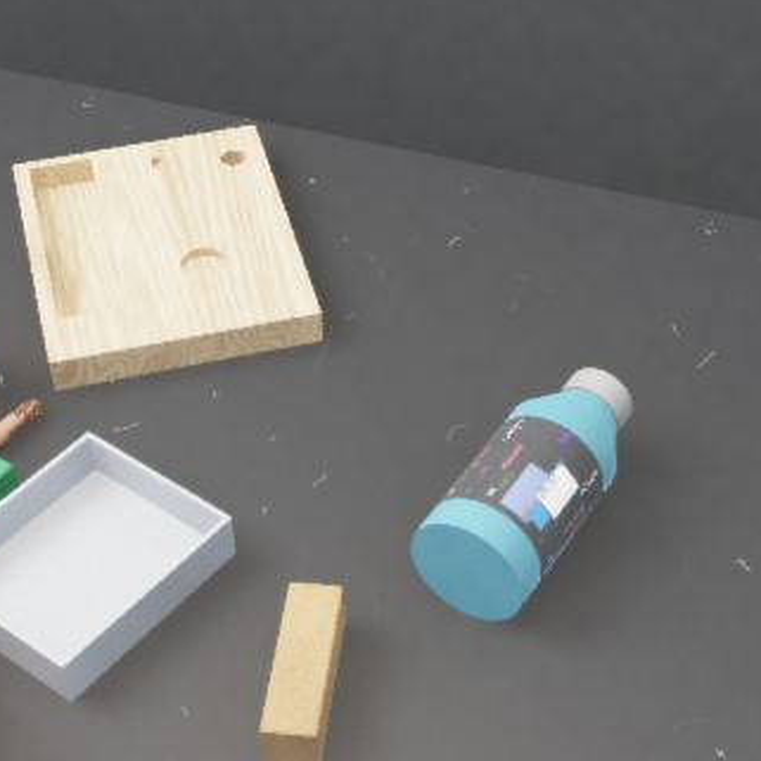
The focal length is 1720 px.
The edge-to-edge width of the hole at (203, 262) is 2.2 cm.
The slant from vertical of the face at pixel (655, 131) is 0 degrees.
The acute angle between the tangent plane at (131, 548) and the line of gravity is 90 degrees.
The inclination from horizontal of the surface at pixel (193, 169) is 0 degrees.
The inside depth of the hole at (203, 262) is 0.5 cm.
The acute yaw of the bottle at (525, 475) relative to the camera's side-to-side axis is 58 degrees.
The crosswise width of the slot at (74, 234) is 3.2 cm.
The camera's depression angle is 43 degrees.
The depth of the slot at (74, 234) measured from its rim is 1.4 cm.
